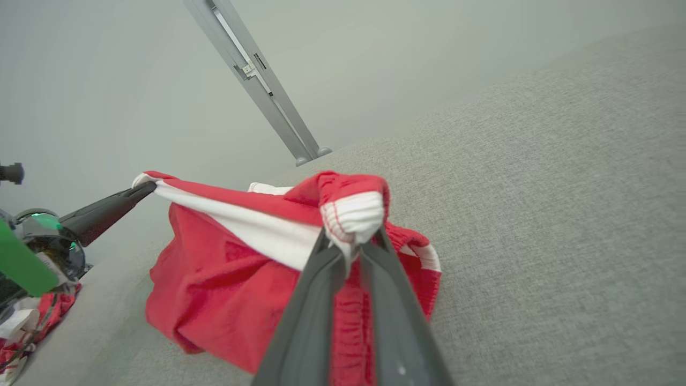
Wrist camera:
The depth of the spot at <305, 53> is 56.5cm.
The scene depth at the spot at <560, 83> is 25.5cm.
Between the spot at <590, 214> and the spot at <274, 61>, the greater distance from the camera belongs to the spot at <274, 61>.
The scene depth at the spot at <361, 229> is 8.0cm.
